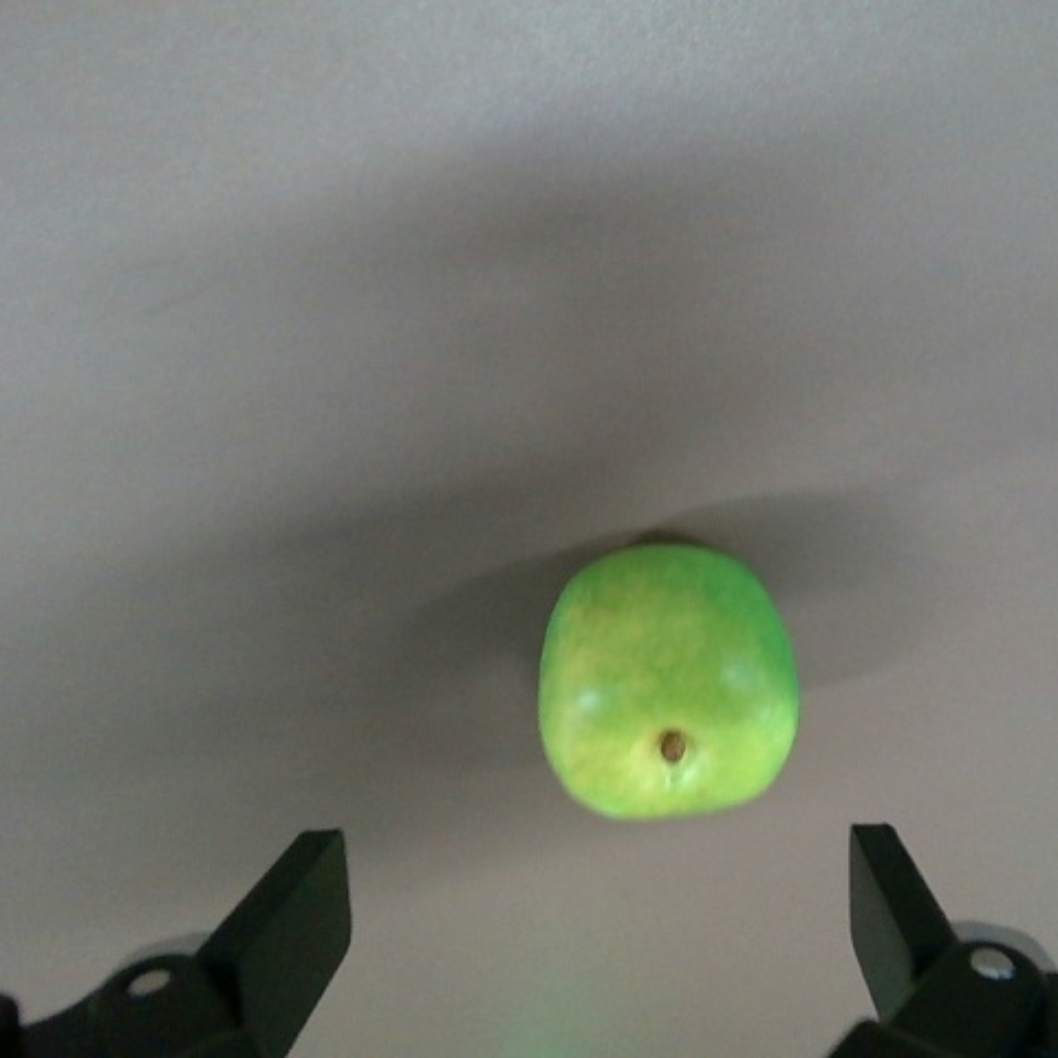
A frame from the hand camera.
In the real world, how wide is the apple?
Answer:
Something like 7.5 cm.
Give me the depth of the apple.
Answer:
Around 23.3 cm.
